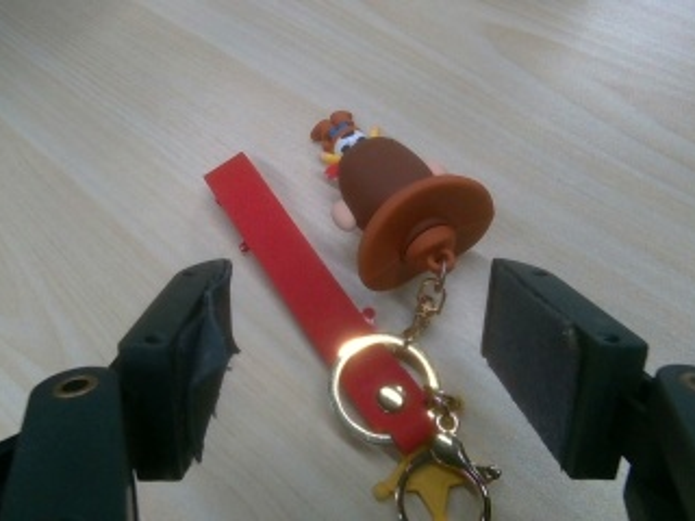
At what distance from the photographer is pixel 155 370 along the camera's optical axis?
2.53 inches

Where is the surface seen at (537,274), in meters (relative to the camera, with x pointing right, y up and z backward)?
(0.036, -0.003, -0.091)

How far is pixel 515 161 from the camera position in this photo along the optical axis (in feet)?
0.52

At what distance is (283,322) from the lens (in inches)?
5.78

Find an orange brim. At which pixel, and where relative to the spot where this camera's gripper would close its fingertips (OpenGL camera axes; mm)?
(405, 211), offset (13, 19, -9)

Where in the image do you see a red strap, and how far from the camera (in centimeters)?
(285, 261), 14.4 centimeters

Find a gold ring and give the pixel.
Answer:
(383,376)

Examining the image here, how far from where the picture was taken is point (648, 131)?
158mm

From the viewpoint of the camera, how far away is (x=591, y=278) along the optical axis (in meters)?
0.14

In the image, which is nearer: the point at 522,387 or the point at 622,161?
the point at 522,387

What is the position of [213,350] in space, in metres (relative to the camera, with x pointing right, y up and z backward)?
(-0.024, -0.016, -0.082)

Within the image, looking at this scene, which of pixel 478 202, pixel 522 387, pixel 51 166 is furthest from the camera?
pixel 51 166

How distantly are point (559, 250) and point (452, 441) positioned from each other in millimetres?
66

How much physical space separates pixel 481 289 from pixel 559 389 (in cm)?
6.9

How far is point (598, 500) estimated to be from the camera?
0.12 m

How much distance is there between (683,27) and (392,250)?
13.8 centimetres

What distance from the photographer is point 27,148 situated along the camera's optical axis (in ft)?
0.61

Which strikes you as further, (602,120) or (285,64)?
(285,64)

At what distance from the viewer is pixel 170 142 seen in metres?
0.18

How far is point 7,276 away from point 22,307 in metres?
0.01
